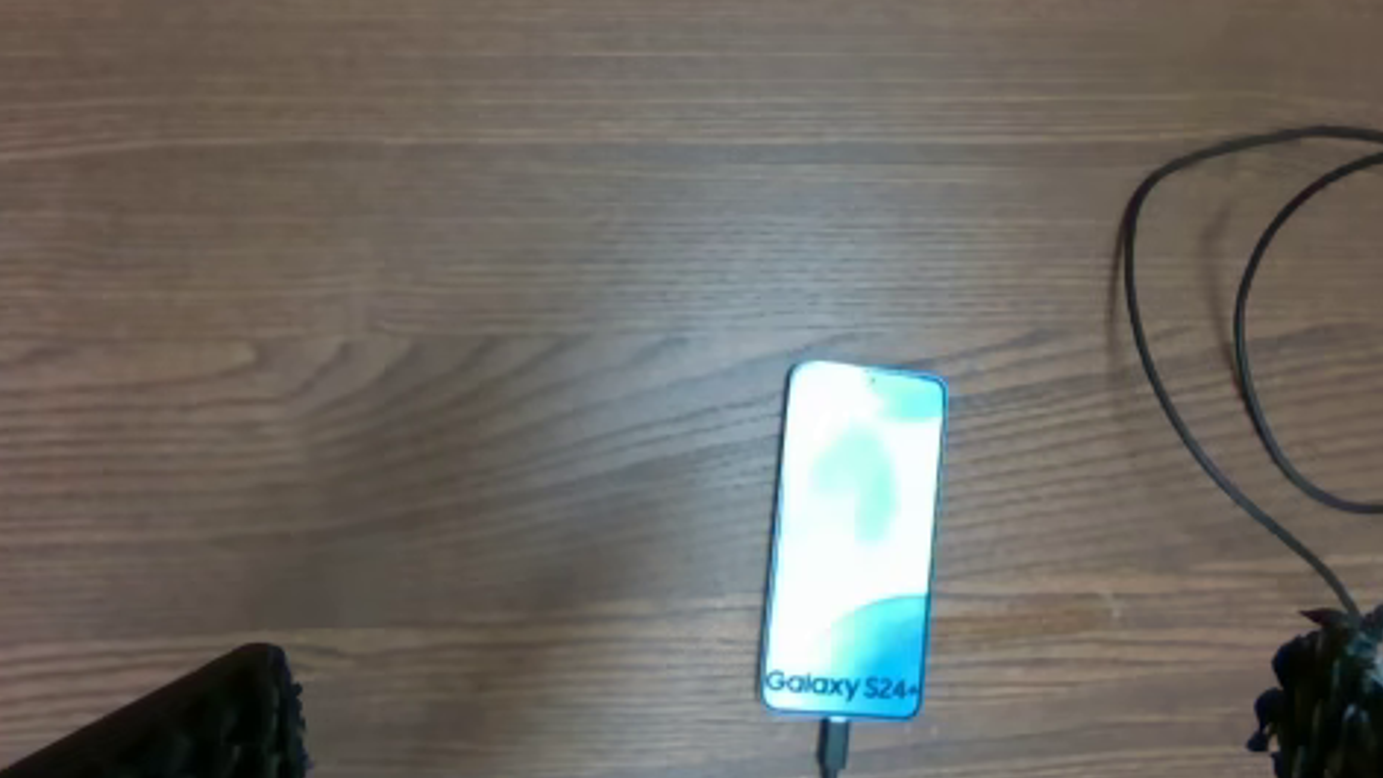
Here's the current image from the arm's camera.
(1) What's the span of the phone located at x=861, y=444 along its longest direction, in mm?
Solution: Around 159 mm
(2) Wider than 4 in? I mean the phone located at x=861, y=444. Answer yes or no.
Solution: No
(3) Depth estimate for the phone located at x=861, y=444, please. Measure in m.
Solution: Around 0.445 m
